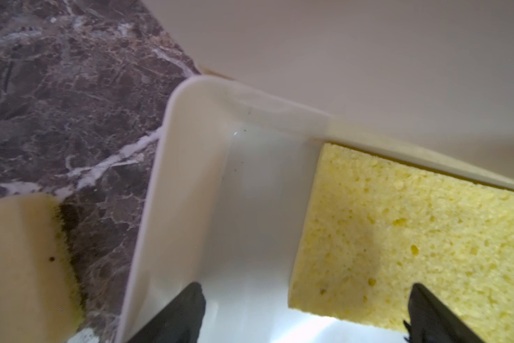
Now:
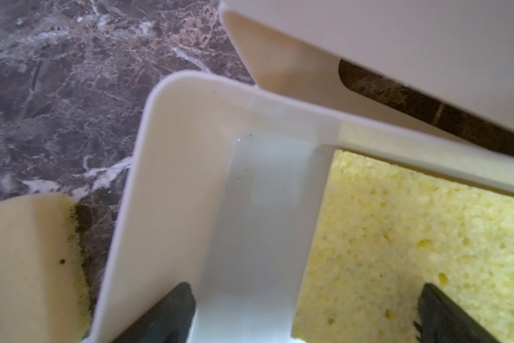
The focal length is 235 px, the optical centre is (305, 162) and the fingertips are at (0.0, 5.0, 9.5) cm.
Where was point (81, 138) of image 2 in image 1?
[62, 138]
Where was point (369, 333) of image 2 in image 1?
[355, 299]
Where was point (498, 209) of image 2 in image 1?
[457, 191]
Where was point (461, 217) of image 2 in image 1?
[428, 198]
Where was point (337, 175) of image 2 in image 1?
[326, 165]
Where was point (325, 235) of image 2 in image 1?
[317, 218]
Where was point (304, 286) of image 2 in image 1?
[299, 263]
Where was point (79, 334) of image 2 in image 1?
[73, 328]
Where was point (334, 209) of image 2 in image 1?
[324, 195]
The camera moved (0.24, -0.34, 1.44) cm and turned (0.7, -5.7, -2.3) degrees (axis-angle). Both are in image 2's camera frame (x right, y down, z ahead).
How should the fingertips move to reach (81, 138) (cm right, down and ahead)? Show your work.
Same point in image 1: (62, 138)
Lens distortion: small
With the camera's turn undone = (62, 138) rotated by (-0.7, 5.7, 2.3) degrees = (107, 134)
Shift in x = 107 - 81 = 26 px
Pixels from centre = 107 - 305 = -198 px
Depth = (focal length · move right - pixels from centre · move ahead) / shift = (235 · 0.24 - (-198) · 1.44) / 26 = (56.4 - (-285.12)) / 26 = 341.52 / 26 = 13.1 cm
Right of the camera = (x - centre x) · depth / focal length = (81 - 305) · 13.1 / 235 = -12.5 cm
Down from the camera = (y - centre y) · depth / focal length = (138 - 162) · 13.1 / 235 = -1.3 cm
From the fingertips = (right, down, depth) - fingertips = (-12.5, -1.3, 13.1) - (0.0, 5.0, 9.5) = (-12.5, -6.3, 3.6) cm
Is that point where the fingertips would close? no
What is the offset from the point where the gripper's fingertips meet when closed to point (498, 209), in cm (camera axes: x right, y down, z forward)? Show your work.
Same point in image 1: (457, 191)
Lens distortion: small
With the camera's turn undone = (457, 191) rotated by (-0.7, 5.7, 2.3) degrees = (491, 203)
Shift in x = 491 - 498 = -7 px, too small to triangulate
Depth by eye ≈ 9.4 cm
Right of the camera ≈ 7.8 cm
Down from the camera ≈ 1.7 cm
From the fingertips = (right, down, depth) - fingertips = (7.8, 1.7, 9.4) - (0.0, 5.0, 9.5) = (7.8, -3.3, -0.1) cm
Is that point where the fingertips would close? no
